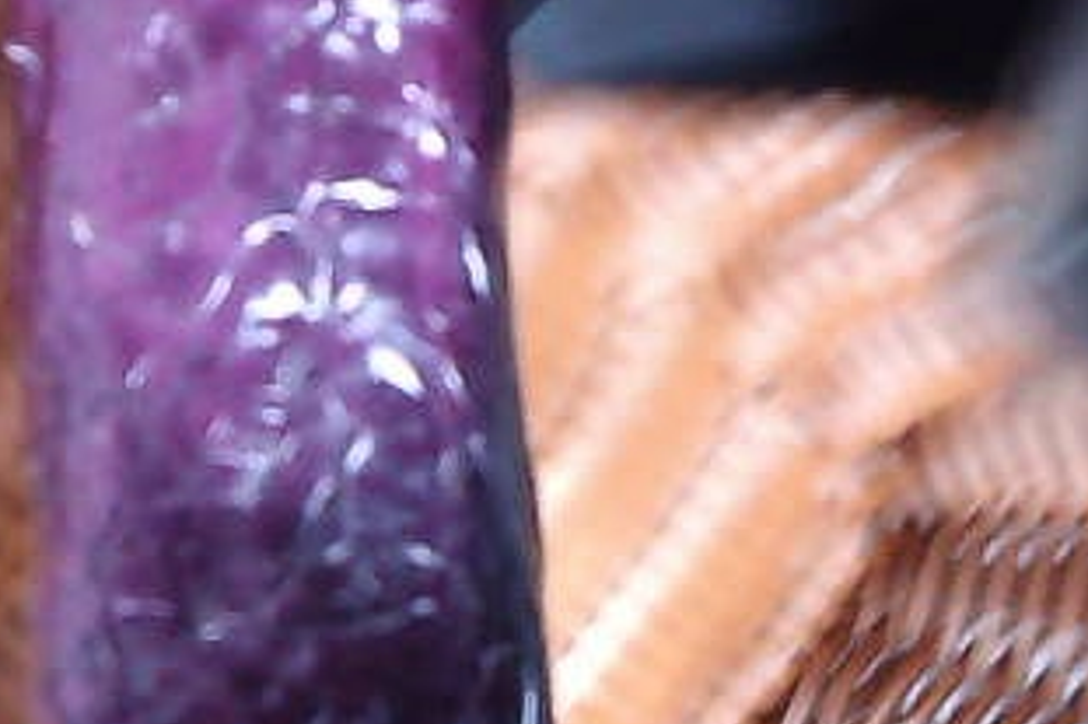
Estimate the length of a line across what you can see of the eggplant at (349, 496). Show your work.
Actual size ~ 2.9 cm
Edge pixels: (42, 518), (523, 485)
Size in pixels = sqrt((523 - 42)**2 + (518 - 485)**2) = 482 px
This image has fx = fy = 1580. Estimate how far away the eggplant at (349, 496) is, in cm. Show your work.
Depth = focal length * actual size / size in pixels = 1580 * 2.9 / 482 = 9.5 cm
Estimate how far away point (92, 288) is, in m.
0.093
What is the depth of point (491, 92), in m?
0.096
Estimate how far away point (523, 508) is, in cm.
9.7
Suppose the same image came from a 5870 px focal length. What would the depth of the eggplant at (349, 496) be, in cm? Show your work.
Depth = focal length * actual size / size in pixels = 5870 * 2.9 / 482 = 35.3 cm
